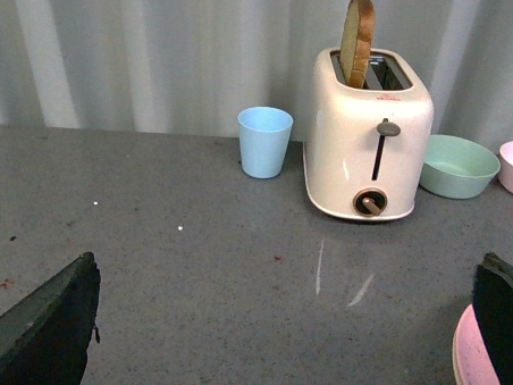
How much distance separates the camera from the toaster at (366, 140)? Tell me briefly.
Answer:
Estimated at 508mm.
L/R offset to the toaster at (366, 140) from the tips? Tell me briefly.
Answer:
It's 129mm right.
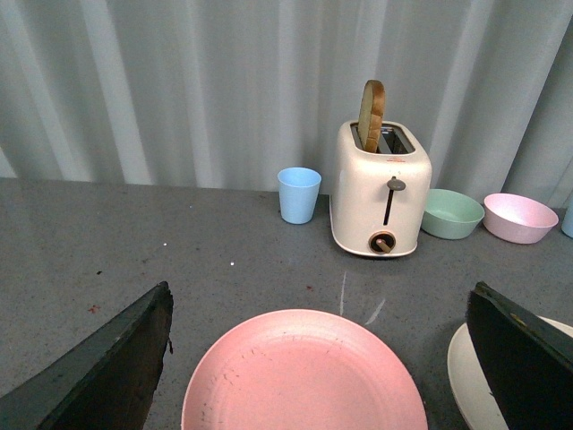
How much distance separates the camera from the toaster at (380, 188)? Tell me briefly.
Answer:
Estimated at 503mm.
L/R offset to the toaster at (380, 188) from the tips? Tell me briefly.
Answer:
It's 125mm right.
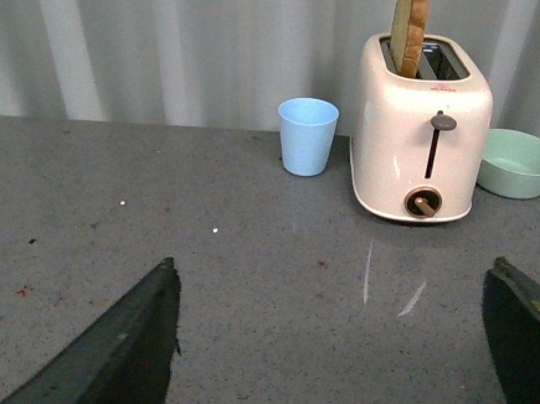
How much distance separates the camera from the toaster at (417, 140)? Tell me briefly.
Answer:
Estimated at 511mm.
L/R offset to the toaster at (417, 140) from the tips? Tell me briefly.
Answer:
It's 130mm right.
